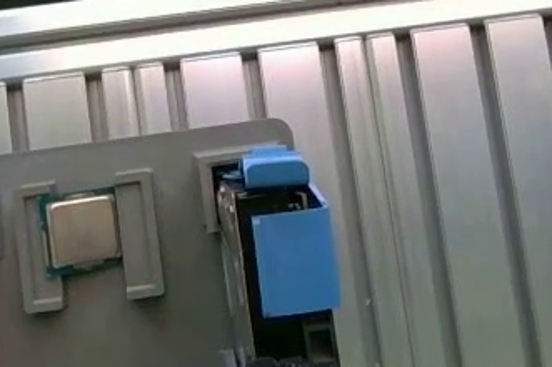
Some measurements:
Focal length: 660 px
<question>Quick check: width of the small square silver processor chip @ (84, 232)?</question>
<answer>Approx. 31 millimeters.</answer>
